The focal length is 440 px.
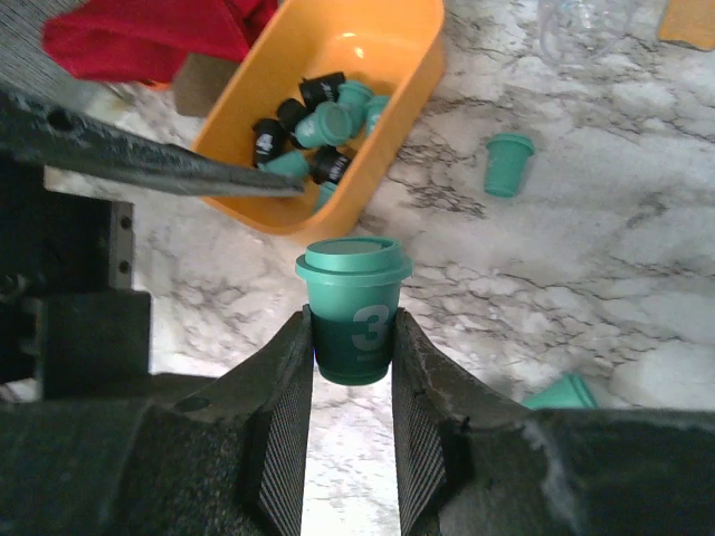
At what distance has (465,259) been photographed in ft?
1.112

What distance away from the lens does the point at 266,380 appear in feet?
0.288

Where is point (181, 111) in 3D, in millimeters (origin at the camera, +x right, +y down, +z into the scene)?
(-199, -178, 486)

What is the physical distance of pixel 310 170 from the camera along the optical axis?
0.385 metres

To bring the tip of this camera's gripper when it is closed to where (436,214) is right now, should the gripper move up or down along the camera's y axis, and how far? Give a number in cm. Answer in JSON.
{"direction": "up", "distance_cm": 6.3}

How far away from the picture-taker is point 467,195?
35.5 cm

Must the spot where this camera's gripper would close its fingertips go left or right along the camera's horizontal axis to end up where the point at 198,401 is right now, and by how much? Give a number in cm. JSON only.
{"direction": "left", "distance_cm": 2.2}

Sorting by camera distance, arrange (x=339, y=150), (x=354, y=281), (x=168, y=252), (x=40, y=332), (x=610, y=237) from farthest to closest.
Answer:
(x=168, y=252) → (x=339, y=150) → (x=610, y=237) → (x=40, y=332) → (x=354, y=281)

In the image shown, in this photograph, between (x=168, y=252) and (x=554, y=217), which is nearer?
(x=554, y=217)

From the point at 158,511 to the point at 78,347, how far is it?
163mm

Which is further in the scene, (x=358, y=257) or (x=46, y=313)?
(x=46, y=313)

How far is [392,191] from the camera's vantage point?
378mm

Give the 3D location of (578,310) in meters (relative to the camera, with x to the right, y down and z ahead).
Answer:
(0.150, 0.028, 0.301)

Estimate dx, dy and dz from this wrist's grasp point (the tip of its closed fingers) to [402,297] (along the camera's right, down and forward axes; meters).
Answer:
(0.039, 0.003, 0.197)

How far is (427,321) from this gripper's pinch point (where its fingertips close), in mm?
195

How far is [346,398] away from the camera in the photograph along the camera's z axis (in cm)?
33.7

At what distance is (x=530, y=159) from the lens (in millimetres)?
348

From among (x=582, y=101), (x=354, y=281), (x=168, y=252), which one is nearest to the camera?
(x=354, y=281)

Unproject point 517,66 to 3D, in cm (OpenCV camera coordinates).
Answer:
(13.7, -17.7, 37.8)

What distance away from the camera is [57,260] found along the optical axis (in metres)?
0.163

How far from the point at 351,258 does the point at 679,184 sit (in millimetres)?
295

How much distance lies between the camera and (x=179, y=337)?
1.354 ft

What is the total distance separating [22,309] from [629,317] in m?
0.329

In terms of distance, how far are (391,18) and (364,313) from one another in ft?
1.184

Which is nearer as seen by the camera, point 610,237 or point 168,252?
point 610,237

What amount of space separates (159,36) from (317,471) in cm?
43.8

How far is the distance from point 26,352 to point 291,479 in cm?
12.9
